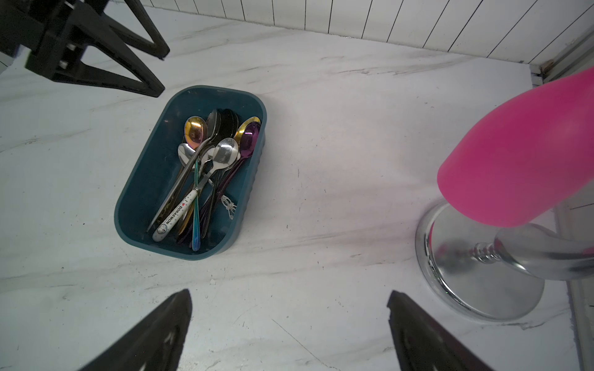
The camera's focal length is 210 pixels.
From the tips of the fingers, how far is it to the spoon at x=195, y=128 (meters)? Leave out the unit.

0.322

